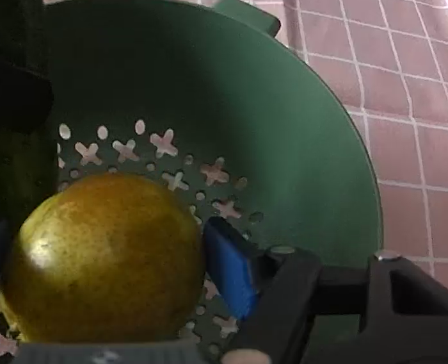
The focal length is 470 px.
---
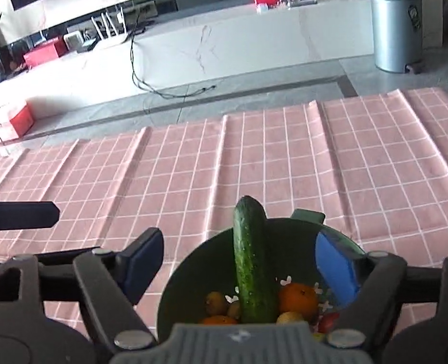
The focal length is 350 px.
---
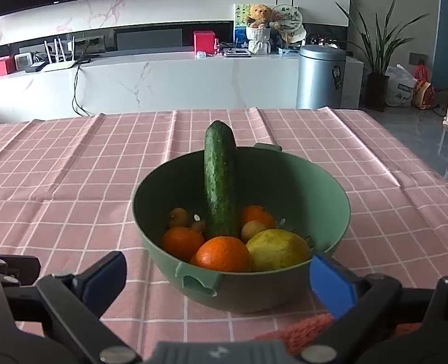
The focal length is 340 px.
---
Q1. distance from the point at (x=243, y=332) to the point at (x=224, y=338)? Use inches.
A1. roughly 0.7 inches

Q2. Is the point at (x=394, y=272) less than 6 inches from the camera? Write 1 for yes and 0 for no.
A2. 0

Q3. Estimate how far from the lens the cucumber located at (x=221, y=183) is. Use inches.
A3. roughly 13.5 inches

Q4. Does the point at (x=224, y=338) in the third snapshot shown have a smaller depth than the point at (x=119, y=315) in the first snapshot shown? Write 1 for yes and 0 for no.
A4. 0

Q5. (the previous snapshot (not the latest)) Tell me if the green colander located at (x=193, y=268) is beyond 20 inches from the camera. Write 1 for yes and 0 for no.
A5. 0

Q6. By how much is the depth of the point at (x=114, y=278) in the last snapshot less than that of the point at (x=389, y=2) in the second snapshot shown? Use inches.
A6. 47.3 inches

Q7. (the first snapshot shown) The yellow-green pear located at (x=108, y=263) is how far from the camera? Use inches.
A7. roughly 4.2 inches

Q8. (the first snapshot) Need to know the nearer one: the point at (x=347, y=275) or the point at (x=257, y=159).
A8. the point at (x=347, y=275)

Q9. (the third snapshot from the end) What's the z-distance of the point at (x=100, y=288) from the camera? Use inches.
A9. roughly 4.1 inches

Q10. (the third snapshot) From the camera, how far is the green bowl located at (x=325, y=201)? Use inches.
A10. roughly 13.3 inches

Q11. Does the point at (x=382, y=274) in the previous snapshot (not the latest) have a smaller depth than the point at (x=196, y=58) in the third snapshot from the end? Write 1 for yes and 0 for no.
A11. 1

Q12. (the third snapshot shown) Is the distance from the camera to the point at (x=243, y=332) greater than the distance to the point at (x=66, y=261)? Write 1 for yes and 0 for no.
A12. 0

